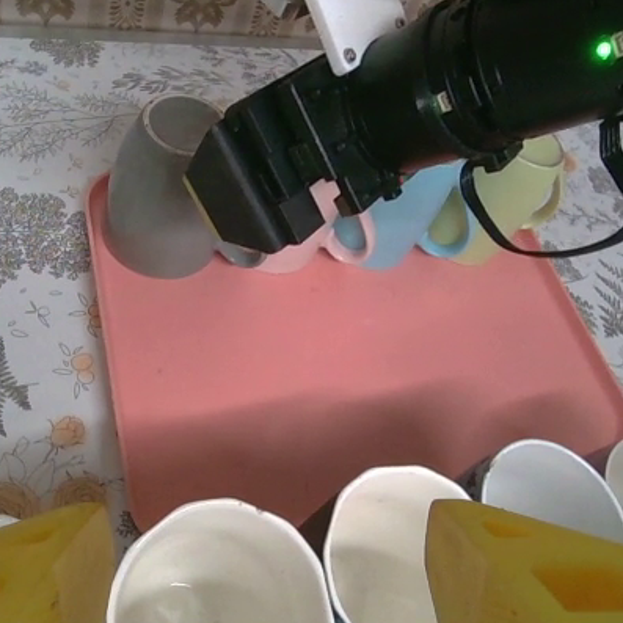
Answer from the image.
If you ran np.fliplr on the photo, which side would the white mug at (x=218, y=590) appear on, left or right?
right
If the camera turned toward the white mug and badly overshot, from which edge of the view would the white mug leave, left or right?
right
